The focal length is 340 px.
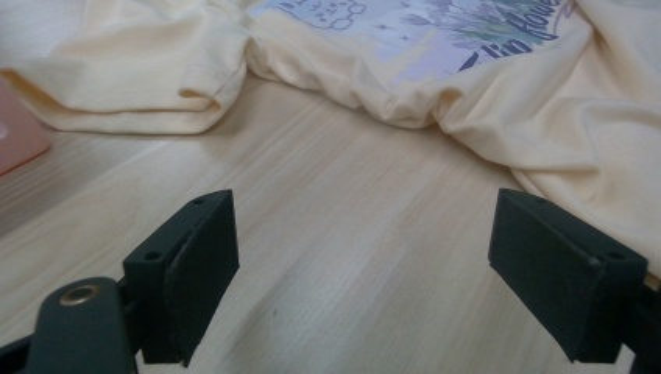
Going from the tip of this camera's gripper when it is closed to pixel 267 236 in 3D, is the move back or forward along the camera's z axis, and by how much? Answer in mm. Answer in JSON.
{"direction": "forward", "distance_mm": 26}

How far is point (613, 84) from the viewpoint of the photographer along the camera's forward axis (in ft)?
0.708

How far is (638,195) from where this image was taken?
15.5 cm

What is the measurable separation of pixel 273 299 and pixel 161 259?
67 millimetres

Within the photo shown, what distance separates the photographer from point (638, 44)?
0.697 feet

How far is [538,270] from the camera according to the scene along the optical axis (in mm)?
77

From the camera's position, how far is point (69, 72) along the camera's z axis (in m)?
0.212

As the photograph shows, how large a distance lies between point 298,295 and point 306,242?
0.022 m

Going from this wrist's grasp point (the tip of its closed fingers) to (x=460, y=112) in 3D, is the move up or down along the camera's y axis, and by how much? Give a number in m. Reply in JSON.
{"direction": "up", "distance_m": 0.045}

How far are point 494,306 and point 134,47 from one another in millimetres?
260

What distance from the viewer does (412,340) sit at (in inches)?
4.49

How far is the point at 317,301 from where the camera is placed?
4.82 inches

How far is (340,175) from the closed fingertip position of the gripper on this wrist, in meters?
0.051

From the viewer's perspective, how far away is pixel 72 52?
22.8 cm

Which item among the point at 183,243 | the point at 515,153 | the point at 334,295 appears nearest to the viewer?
the point at 183,243

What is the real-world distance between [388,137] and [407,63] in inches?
2.97

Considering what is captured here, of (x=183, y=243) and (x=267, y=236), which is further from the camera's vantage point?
(x=267, y=236)

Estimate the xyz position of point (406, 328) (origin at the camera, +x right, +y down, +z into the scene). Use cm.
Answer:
(2.6, 4.9, 11.7)

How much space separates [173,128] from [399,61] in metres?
0.147

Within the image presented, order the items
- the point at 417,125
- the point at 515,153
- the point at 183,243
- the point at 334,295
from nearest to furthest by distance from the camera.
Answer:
the point at 183,243 < the point at 334,295 < the point at 515,153 < the point at 417,125

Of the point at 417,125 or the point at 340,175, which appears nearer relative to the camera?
the point at 340,175

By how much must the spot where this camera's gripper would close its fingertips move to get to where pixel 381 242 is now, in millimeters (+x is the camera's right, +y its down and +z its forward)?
(11, 15, 25)

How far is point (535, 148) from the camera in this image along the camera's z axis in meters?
0.163

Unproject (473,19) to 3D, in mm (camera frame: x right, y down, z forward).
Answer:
(114, -134, 269)

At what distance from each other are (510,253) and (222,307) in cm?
9.5

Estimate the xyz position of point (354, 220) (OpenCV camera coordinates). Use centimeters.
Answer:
(1.0, 1.4, 14.6)

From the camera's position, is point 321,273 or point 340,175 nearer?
point 321,273
